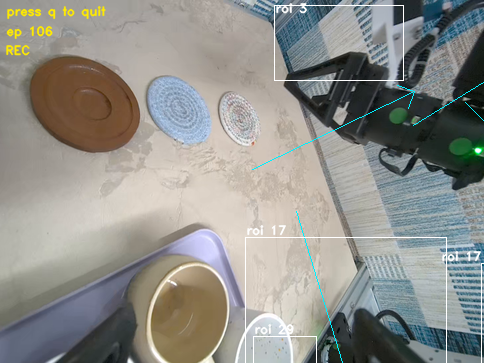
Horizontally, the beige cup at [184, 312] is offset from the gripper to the left.
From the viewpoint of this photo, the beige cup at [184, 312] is 10.5 inches away.
